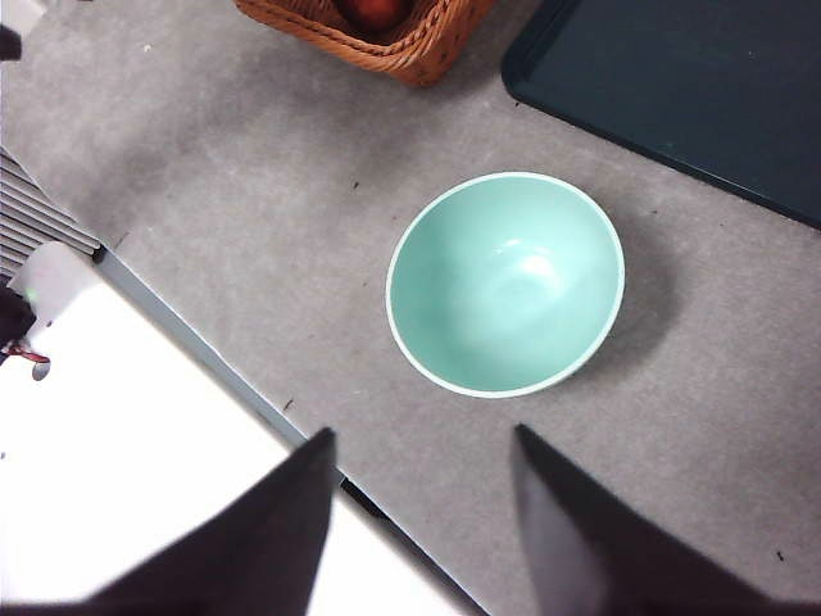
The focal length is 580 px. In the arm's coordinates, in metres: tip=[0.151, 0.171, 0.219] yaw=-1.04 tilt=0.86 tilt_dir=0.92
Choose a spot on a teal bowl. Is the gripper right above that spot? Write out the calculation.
Teal bowl: pixel (508, 286)
Spot straight below the gripper: (575, 510)
Offset right in the image ~ -0.025 m
Offset up in the image ~ 0.124 m
Image right, in the arm's axes = (cos(yaw), sin(yaw)) = (cos(-1.04), sin(-1.04)) = (0.506, -0.862)
Image up, in the arm's axes = (-sin(yaw), cos(yaw)) = (0.862, 0.506)
Move = offset right * image right + offset up * image up = -0.025 * (0.506, -0.862) + 0.124 * (0.862, 0.506) = (0.094, 0.084) m
Goal = tip + move = (0.151, 0.171) + (0.094, 0.084) = (0.245, 0.255) m
Length of the move = sqrt(0.094**2 + 0.084**2) = 0.126 m
Lined up (within 0.02 m)? 0.126 >= 0.02, so no
